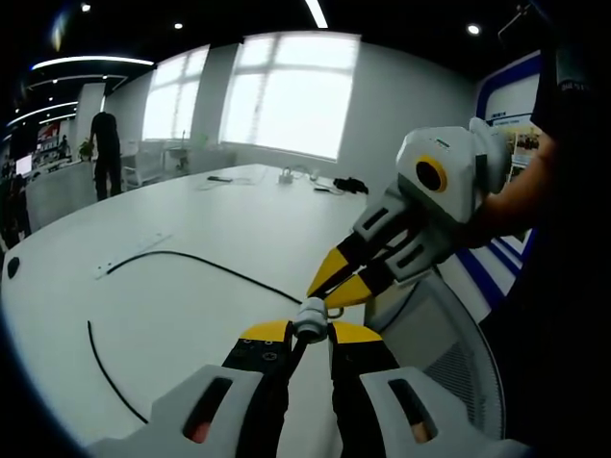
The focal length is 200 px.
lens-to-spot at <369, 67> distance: 6 feet
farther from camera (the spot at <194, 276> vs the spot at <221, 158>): The spot at <221, 158>
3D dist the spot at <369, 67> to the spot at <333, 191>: 6 feet
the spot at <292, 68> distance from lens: 7 feet
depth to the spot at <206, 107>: 9 feet
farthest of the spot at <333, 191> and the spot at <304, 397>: The spot at <333, 191>
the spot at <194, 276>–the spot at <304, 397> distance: 1 foot
